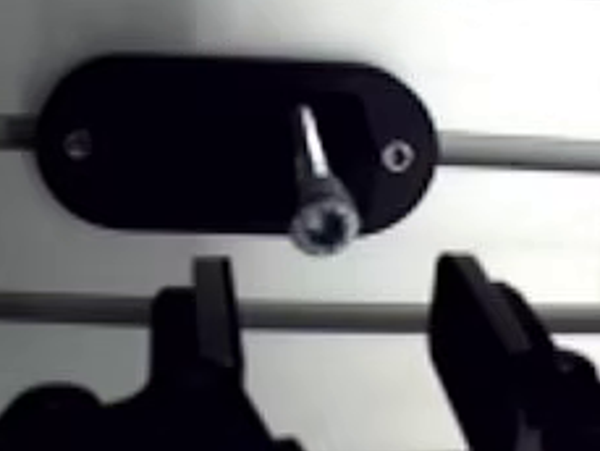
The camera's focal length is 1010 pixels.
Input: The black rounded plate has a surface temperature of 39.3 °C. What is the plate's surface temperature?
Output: 39.3 °C
Input: Let me know the depth of the point located at x=182, y=148. Tell me briefly.
Output: It's about 25.3 cm away.
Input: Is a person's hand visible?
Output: No, there's no hand in view.
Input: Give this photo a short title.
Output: Gripper approaching a bolt
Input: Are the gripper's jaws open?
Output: Yes, there is a wide gap between the two jaws.
Input: Straight-line distance, point x=454, y=258 to point x=551, y=72? Tell me briefly.
Output: Approximately 10.1 cm.
Input: What distance is there between point x=250, y=294 and the point located at x=182, y=148? Tell me briefly.
Output: About 5.0 cm.
